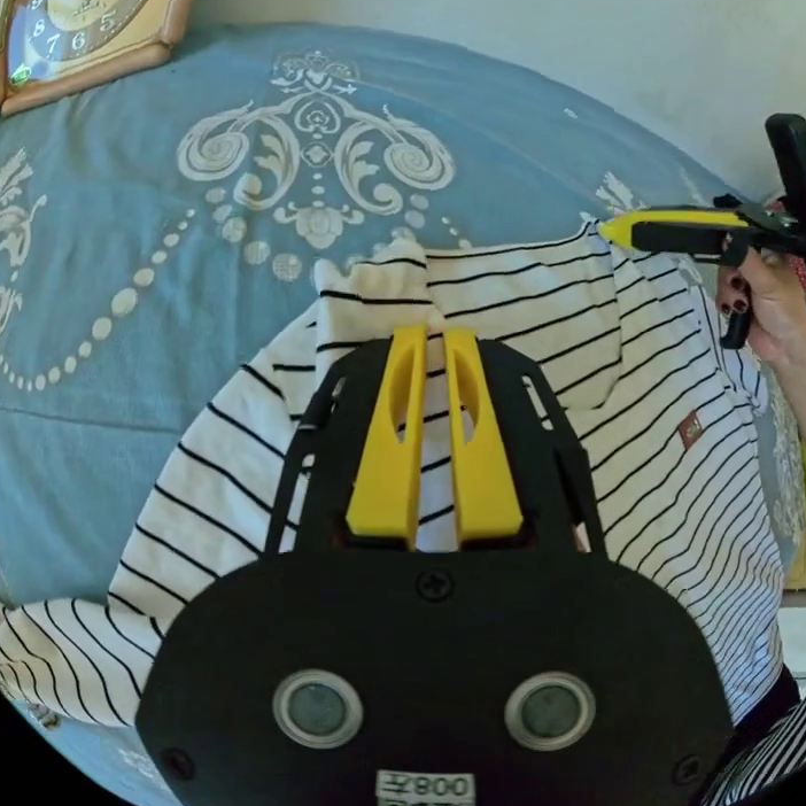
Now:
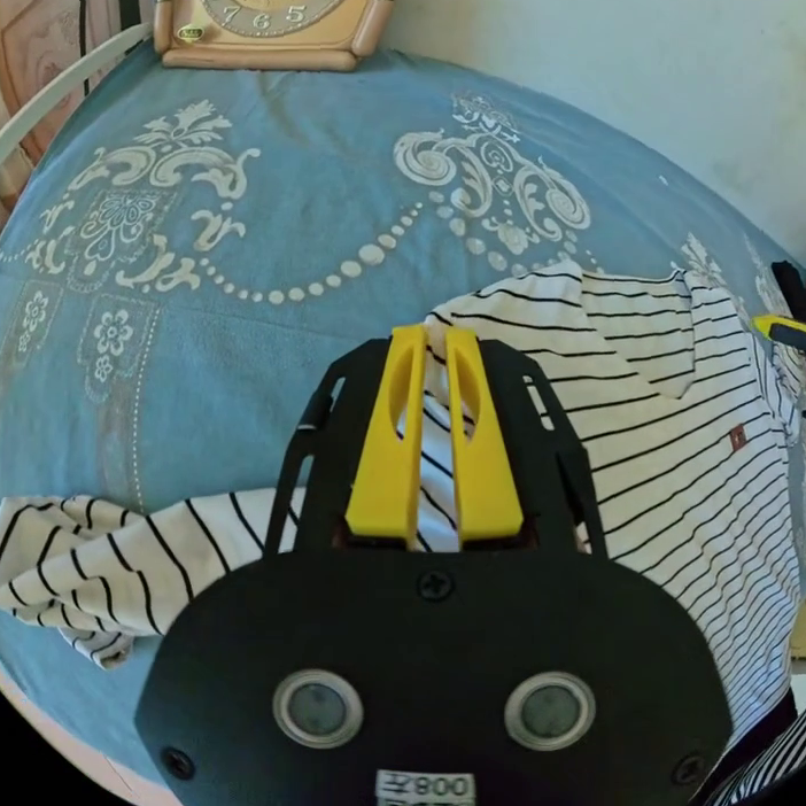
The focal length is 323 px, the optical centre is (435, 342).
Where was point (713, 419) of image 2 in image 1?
[651, 422]
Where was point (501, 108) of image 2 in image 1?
[343, 58]
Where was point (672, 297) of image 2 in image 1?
[582, 261]
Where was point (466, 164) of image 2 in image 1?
[268, 138]
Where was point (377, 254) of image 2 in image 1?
[129, 299]
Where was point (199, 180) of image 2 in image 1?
[0, 251]
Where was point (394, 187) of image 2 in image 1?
[164, 197]
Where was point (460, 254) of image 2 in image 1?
[232, 269]
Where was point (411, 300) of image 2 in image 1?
[159, 356]
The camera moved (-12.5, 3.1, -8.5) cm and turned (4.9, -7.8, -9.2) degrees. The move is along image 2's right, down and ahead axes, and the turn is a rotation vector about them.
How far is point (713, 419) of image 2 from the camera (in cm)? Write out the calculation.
Same point in image 1: (651, 422)
Lens distortion: too large to triangulate
Depth ≈ 29.5 cm
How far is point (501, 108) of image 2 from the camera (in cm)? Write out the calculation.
Same point in image 1: (343, 58)
Lens distortion: too large to triangulate
Depth ≈ 44.6 cm
